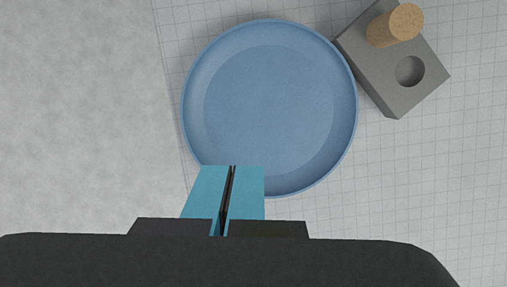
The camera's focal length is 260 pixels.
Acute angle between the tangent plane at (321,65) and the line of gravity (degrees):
70°
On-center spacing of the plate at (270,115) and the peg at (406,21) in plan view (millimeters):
101 mm
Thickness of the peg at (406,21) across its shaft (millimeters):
22 mm
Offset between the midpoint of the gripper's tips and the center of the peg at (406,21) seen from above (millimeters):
133 mm
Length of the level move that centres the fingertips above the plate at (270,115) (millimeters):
32 mm
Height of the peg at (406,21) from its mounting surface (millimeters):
31 mm
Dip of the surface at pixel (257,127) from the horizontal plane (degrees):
0°
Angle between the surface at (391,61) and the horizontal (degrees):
0°
